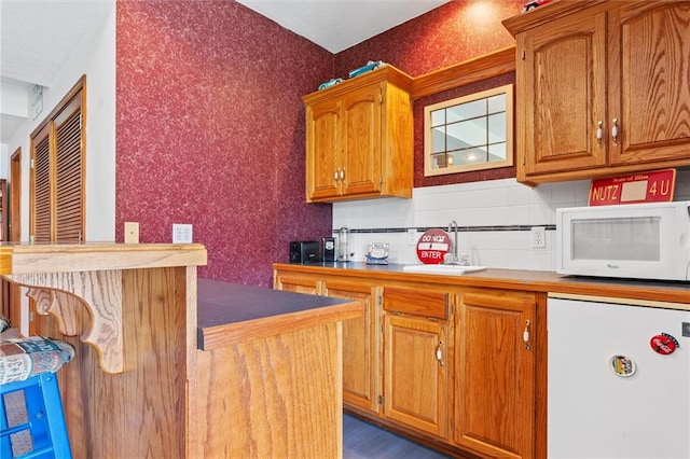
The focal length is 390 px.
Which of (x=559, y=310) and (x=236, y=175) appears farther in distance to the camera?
(x=236, y=175)

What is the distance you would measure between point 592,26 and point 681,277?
1.15 m

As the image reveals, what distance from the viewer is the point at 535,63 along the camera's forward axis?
1927mm

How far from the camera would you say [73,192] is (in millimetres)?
2689

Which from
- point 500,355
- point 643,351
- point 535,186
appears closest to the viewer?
point 643,351

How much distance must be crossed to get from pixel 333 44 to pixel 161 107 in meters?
1.60

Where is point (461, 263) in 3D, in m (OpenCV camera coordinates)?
(0.73, 0.21, 2.42)

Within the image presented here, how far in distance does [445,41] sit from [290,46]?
116 centimetres

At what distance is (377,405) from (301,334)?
5.13 ft

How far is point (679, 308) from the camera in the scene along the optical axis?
4.32ft

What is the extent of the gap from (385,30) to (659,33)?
1.85m

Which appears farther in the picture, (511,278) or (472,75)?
(472,75)

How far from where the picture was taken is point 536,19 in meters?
1.91

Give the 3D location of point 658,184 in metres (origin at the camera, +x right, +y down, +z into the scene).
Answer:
(1.36, -0.19, 1.69)

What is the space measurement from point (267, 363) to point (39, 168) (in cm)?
398

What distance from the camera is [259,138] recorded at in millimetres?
2773

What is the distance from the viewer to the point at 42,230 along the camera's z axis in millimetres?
3543

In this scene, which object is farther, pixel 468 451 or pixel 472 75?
pixel 472 75

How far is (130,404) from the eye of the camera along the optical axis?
0.91 m

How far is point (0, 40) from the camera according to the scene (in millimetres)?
2709

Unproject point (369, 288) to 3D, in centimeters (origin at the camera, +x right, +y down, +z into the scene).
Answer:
(14, 35, 229)

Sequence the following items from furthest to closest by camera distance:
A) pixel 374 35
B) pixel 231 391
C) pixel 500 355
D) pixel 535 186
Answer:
1. pixel 374 35
2. pixel 535 186
3. pixel 500 355
4. pixel 231 391

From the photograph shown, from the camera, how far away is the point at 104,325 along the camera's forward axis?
2.62 feet
